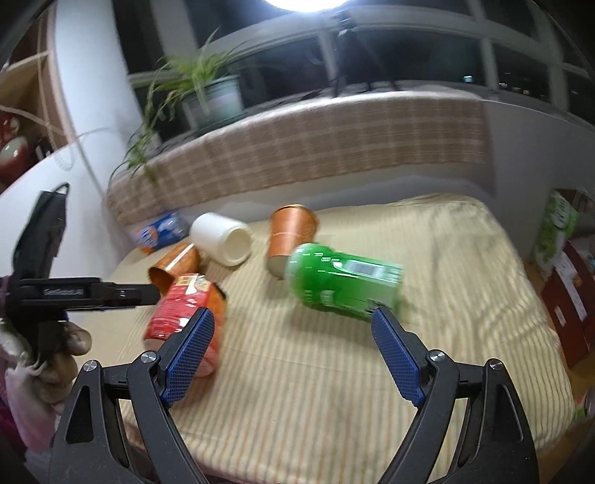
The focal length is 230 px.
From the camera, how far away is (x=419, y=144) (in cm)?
32.2

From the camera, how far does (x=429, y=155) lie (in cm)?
32.9

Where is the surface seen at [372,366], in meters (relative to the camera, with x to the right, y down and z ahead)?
(0.074, 0.112, 0.186)

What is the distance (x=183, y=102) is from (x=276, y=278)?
46.8 cm

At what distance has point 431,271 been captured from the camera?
243 millimetres

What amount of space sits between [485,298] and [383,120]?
0.985 feet

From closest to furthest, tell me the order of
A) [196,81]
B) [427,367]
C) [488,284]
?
[427,367], [488,284], [196,81]

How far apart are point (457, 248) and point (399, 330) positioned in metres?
0.239

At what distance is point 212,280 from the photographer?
0.350 m

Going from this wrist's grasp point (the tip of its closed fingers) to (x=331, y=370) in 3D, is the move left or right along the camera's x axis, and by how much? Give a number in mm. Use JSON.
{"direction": "right", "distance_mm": 35}

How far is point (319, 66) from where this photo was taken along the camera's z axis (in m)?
0.826

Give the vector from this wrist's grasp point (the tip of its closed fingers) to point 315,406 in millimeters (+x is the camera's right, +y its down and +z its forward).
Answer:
(19, 107, 41)

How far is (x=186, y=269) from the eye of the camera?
0.329 meters

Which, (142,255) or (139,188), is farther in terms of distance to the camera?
(142,255)

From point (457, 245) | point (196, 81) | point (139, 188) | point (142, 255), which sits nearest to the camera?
point (457, 245)

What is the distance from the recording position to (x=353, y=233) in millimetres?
342

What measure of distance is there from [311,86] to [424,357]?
1.171m

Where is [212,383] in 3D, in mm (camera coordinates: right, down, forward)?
(-90, 150, 209)

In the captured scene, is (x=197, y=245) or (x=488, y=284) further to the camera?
(x=197, y=245)

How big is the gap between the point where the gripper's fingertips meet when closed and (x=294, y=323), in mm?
131

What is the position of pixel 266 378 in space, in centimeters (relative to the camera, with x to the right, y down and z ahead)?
(-2.8, 13.3, 20.4)

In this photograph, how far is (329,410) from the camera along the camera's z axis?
0.537 feet

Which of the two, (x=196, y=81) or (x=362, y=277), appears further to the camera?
(x=196, y=81)

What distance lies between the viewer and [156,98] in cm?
74.1

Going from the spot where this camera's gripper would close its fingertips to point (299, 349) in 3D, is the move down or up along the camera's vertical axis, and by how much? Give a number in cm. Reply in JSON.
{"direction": "down", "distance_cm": 7.0}

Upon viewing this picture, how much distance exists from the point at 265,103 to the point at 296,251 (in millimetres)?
1045

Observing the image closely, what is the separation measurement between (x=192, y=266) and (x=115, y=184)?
40.3 centimetres
